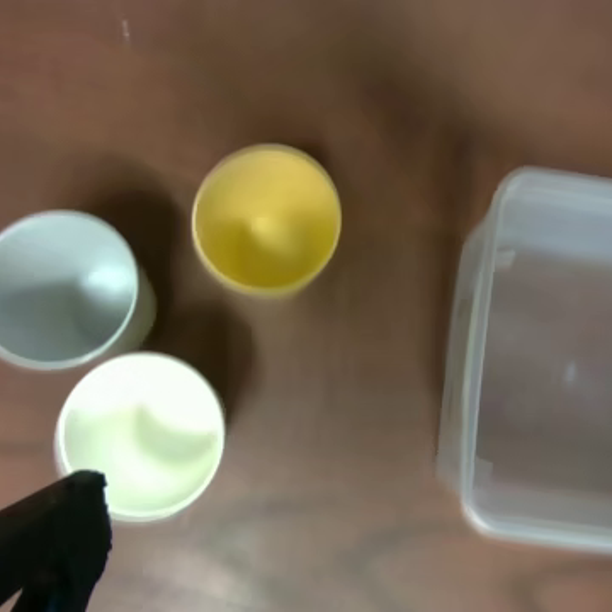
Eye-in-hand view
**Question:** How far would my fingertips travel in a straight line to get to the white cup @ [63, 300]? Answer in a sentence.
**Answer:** The distance separating the white cup @ [63, 300] from the fingertips is 30.3 cm.

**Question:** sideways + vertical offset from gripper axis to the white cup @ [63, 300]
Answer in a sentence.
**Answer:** To line the gripper up with the white cup @ [63, 300] in its own frame, it should move 18.3 cm to the left and 7.1 cm down.

